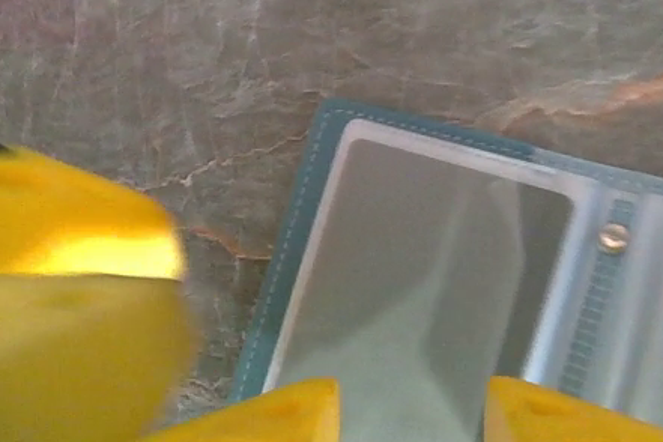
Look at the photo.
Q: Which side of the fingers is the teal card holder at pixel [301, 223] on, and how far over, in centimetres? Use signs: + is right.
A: -3.0
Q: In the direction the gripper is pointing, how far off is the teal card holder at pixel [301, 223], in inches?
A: 2.7
